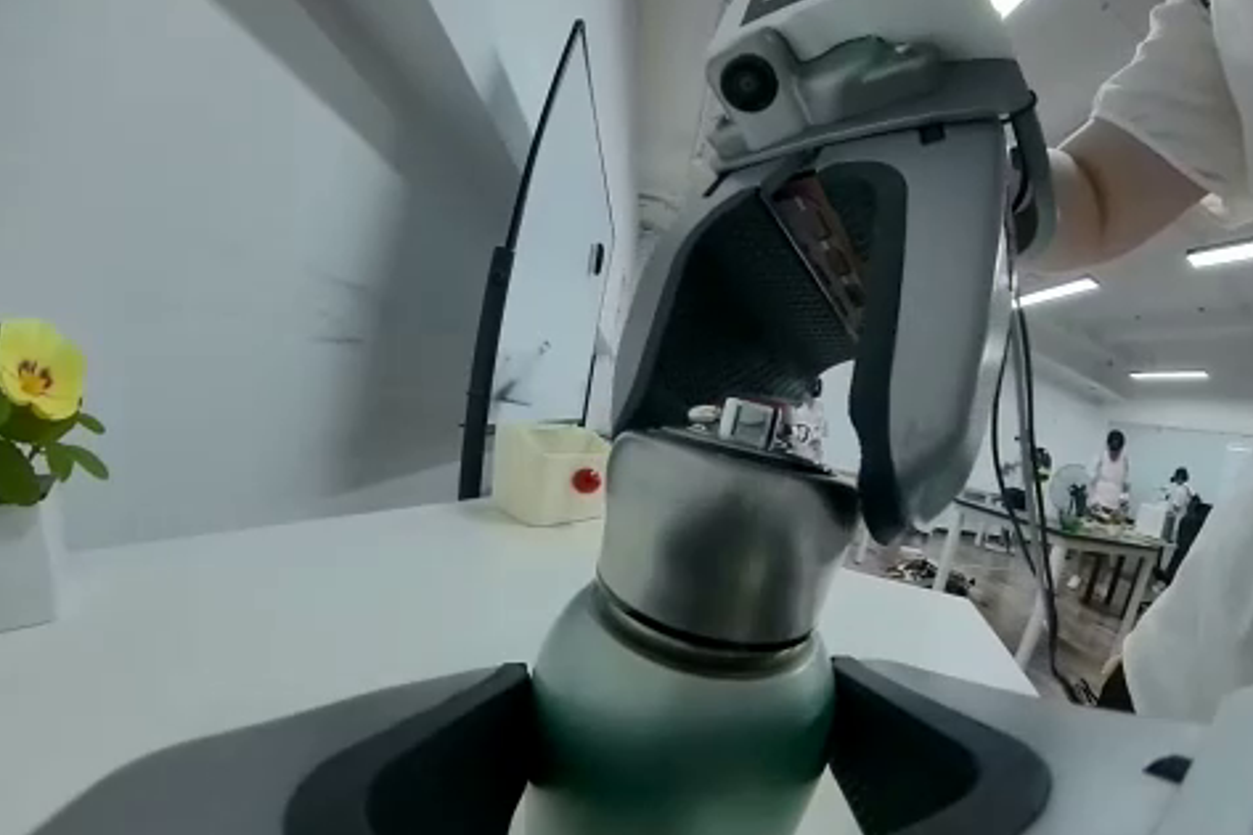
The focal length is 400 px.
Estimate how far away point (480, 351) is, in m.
0.65
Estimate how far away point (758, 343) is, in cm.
14.4
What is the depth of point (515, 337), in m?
0.74
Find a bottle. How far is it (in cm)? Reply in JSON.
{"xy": [684, 685], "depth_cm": 7.3}
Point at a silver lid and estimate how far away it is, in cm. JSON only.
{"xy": [724, 544], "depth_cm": 7.1}
